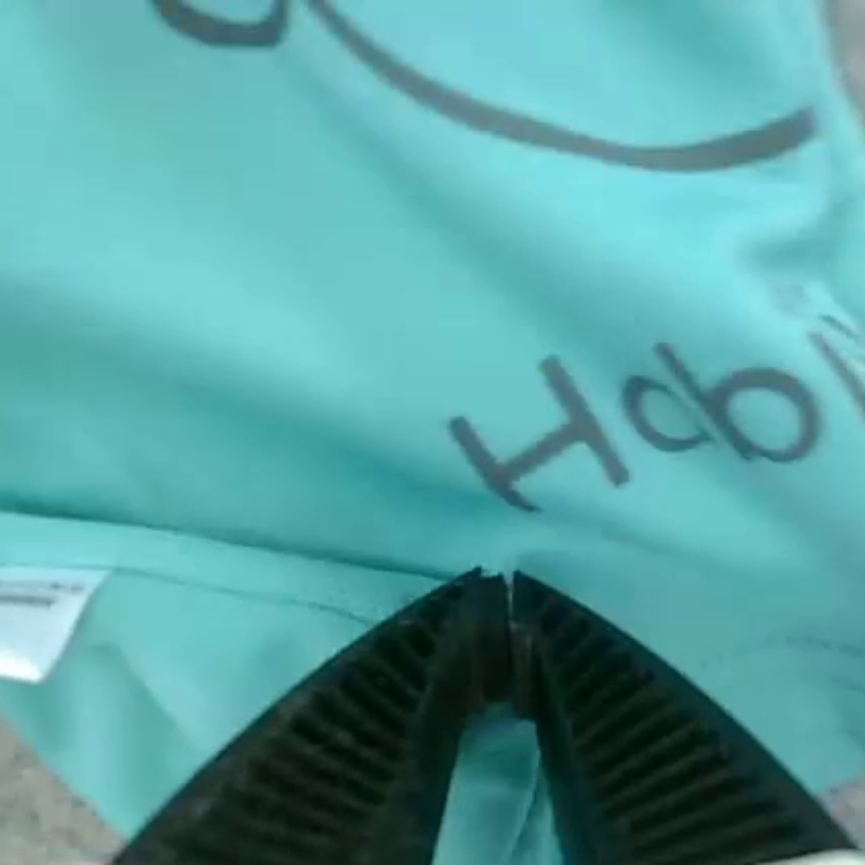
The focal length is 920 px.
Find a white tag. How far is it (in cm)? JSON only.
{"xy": [13, 627], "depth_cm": 12.9}
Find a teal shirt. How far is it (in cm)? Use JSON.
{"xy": [327, 307], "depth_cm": 12.5}
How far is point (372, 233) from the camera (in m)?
0.122
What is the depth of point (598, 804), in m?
0.091
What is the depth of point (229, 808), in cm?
8.7
